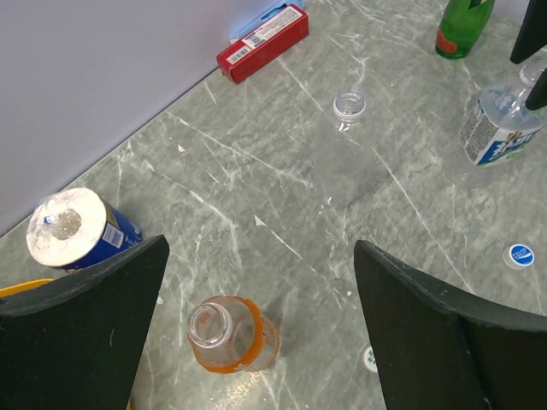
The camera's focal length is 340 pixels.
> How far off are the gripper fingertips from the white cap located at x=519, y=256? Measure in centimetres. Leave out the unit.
42
